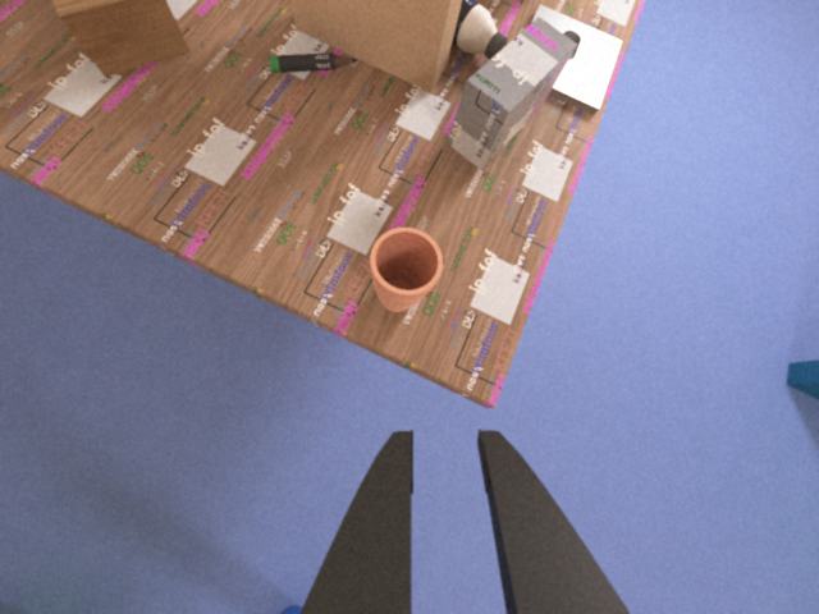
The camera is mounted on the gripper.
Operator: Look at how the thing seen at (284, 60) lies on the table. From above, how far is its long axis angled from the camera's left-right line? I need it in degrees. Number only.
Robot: 12
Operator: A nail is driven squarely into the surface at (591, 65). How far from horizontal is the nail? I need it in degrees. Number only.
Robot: 90
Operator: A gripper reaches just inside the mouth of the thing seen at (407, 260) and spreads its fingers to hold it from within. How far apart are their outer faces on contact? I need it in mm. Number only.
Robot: 52
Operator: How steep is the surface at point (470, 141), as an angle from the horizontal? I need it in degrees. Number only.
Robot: 90
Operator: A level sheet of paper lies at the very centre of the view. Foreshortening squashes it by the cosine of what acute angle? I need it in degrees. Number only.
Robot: 18
